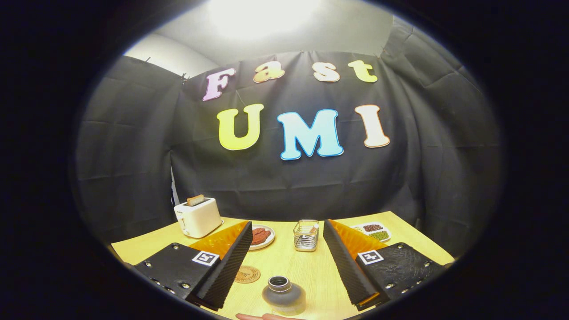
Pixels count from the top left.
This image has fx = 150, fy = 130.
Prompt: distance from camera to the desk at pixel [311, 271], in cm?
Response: Somewhere near 27.1cm.

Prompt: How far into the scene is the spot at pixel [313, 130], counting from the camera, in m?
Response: Around 0.776m.

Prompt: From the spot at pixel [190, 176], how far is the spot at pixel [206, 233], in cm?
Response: Around 58.5cm.

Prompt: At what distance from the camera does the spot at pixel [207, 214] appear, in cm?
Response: 55.6cm, roughly.

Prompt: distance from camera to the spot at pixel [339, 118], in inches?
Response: That's 29.8in.

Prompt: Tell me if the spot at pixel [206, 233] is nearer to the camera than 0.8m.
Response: yes

